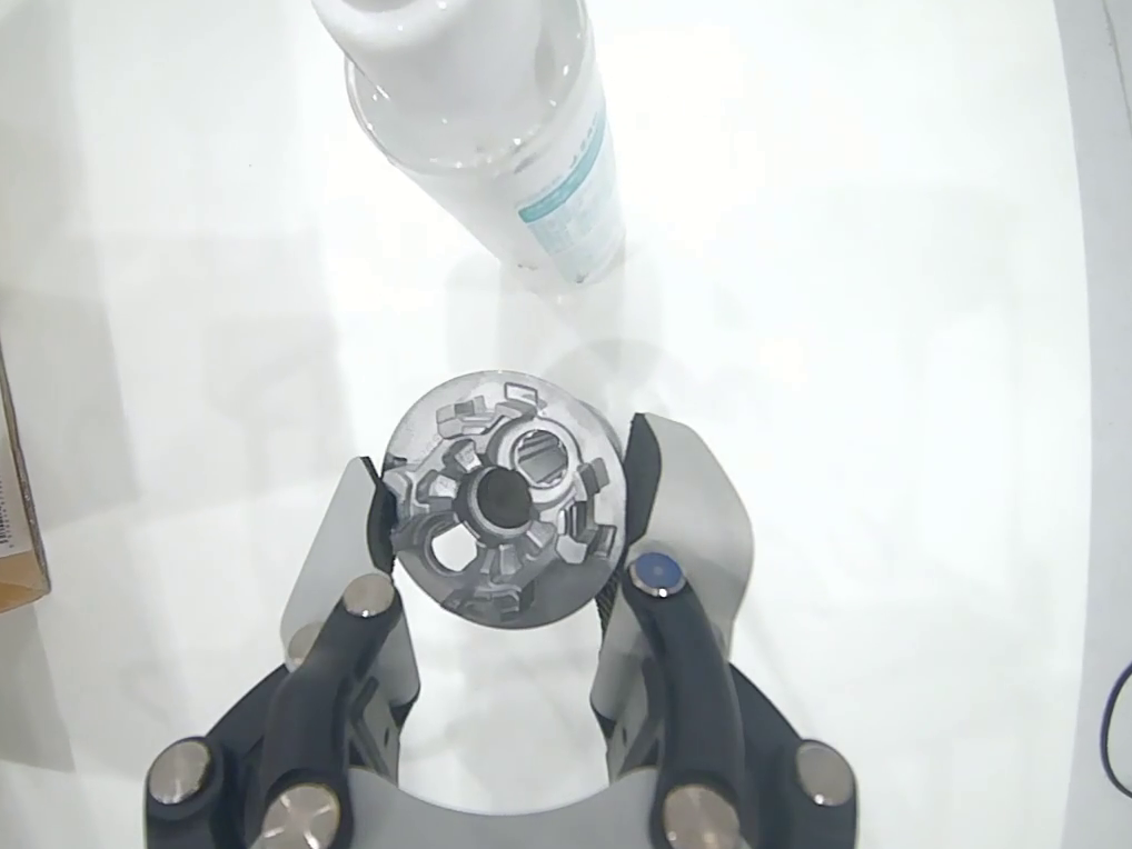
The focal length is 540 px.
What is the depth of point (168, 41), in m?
0.198
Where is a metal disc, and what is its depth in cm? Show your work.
Pixel: (505, 482)
Opposite edges: (503, 371), (503, 627)
Apparent size = 627 - 371 = 256 px
Actual size ≈ 5.4 cm
Distance from the camera = focal length × actual size / apparent size = 540 × 5.4 / 256 = 11.4 cm
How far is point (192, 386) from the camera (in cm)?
21.3
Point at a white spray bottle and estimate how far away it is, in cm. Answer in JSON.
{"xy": [456, 13], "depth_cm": 5.8}
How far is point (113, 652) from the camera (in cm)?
24.0
